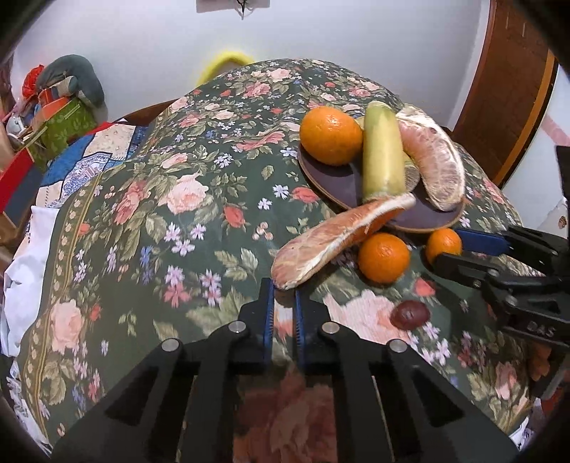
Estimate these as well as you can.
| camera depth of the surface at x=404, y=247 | 13.3 cm. |
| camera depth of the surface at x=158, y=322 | 10.2 cm. |
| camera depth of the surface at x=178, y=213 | 15.5 cm. |
